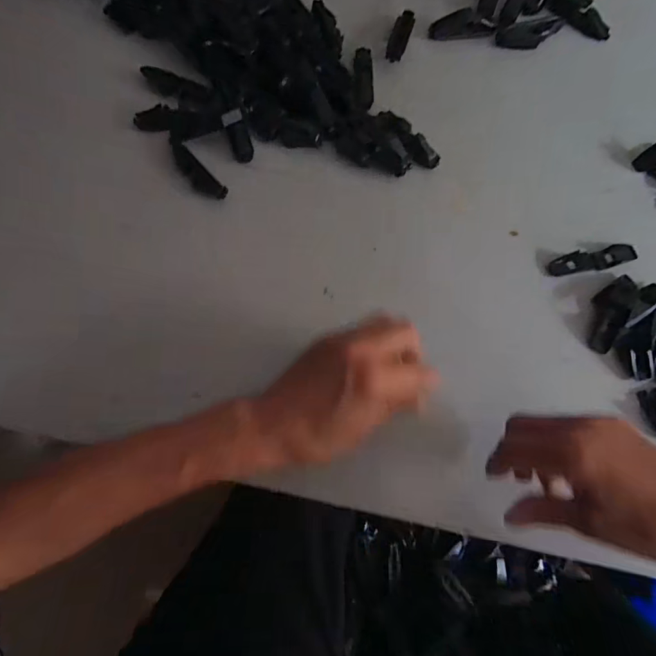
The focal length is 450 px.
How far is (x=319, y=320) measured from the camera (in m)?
0.435

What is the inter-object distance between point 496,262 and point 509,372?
0.334ft

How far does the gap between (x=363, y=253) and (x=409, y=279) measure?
0.165 feet

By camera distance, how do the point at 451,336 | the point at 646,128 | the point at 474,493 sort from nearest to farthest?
the point at 474,493 < the point at 451,336 < the point at 646,128

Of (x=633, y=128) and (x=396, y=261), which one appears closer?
(x=396, y=261)

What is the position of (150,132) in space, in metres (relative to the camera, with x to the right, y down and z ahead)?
(-0.174, -0.191, 0.427)

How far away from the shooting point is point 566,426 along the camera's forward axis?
0.895 ft

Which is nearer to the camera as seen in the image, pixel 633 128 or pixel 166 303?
pixel 166 303

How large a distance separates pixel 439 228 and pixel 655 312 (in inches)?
7.70

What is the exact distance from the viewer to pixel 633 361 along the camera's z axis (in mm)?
385

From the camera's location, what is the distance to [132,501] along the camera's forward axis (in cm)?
30.2

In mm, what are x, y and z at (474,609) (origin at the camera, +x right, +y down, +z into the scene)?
(190, 363, 605)

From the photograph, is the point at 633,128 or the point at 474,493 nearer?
the point at 474,493

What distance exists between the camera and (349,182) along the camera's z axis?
429mm

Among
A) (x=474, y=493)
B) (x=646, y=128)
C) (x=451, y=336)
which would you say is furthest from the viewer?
(x=646, y=128)

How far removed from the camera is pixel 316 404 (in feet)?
0.905

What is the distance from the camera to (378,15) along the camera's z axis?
49.0cm

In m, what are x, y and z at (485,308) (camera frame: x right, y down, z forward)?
(0.146, -0.019, 0.418)

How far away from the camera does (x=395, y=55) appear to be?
449 millimetres

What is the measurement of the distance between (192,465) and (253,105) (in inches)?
13.38

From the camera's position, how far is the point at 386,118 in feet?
1.442

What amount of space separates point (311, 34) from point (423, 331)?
0.335 m

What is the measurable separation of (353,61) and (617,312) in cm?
36.0
